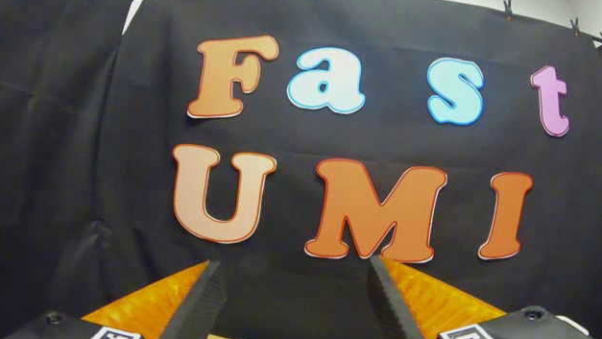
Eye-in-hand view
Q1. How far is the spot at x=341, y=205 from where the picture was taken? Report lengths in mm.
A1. 842 millimetres.

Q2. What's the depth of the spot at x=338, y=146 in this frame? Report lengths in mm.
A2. 873 millimetres.

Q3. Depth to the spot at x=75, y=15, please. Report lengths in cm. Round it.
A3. 72 centimetres.

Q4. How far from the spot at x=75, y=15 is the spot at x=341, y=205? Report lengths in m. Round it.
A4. 1.13 metres.

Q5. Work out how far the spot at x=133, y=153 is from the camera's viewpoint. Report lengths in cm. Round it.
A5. 92 centimetres.

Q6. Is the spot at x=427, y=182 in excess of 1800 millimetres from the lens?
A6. No.

